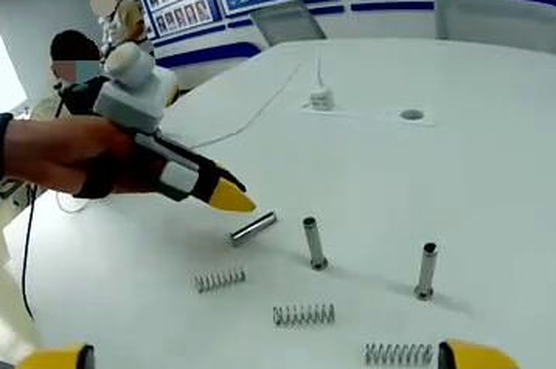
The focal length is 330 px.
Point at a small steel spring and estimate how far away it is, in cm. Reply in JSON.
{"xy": [311, 313], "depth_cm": 26.2}
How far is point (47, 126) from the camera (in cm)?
23.7
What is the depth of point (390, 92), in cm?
58.5
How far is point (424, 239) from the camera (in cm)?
29.3
